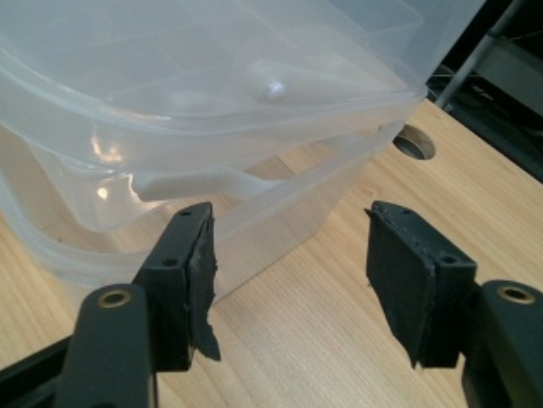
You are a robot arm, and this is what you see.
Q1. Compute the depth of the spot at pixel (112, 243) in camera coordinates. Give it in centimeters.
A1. I'd estimate 21.6 cm.

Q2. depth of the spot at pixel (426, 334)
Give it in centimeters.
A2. 7.4 cm from the camera.

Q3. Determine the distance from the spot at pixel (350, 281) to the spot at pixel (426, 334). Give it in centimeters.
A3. It's about 17.2 cm.

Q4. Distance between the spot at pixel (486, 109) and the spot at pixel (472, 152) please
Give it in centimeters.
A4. Best guess: 171.9 cm.

